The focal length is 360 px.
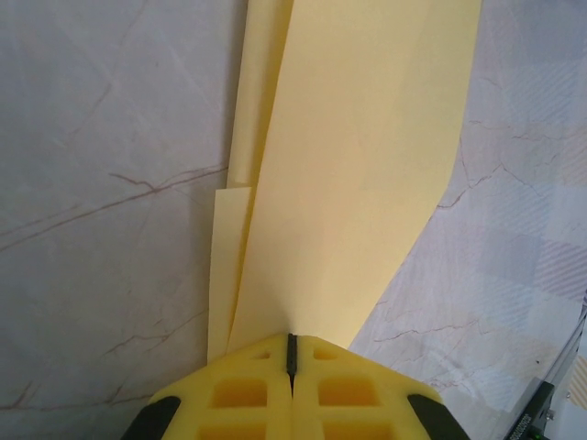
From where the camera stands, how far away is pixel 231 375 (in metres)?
0.069

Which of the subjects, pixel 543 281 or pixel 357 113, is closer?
pixel 357 113

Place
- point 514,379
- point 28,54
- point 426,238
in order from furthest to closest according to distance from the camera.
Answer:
1. point 514,379
2. point 426,238
3. point 28,54

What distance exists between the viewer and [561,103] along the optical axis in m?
0.221

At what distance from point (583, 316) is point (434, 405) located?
0.638 meters

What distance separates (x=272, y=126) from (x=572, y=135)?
0.281 m

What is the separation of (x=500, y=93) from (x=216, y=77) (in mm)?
141

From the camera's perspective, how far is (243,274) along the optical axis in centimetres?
8.0

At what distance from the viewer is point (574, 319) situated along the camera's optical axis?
1.537 feet

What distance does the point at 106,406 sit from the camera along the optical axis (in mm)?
65

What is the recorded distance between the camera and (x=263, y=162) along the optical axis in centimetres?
7.7

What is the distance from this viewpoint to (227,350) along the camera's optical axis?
0.081 m

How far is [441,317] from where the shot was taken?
163mm

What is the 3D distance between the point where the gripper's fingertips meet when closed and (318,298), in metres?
0.017

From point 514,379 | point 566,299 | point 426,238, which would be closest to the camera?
point 426,238

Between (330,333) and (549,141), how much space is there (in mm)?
207

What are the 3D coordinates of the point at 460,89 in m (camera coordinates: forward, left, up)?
(0.130, -0.063, 0.048)

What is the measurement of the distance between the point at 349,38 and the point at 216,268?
2.48 inches

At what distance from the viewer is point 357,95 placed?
0.093 m

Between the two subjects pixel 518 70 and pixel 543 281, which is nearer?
pixel 518 70

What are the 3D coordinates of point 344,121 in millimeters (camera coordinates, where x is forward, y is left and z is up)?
(92, -14, 25)

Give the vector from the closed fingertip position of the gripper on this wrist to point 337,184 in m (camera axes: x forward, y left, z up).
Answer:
(0.002, -0.012, 0.045)

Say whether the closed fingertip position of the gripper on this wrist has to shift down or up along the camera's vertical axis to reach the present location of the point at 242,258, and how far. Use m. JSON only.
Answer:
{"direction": "up", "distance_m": 0.027}

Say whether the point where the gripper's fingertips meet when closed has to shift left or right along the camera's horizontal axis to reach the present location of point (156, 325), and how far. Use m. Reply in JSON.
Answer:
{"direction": "left", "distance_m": 0.026}

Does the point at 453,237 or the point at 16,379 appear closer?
the point at 16,379

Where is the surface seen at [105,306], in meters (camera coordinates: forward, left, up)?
(0.061, 0.031, -0.015)

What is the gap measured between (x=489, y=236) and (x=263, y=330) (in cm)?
14.6
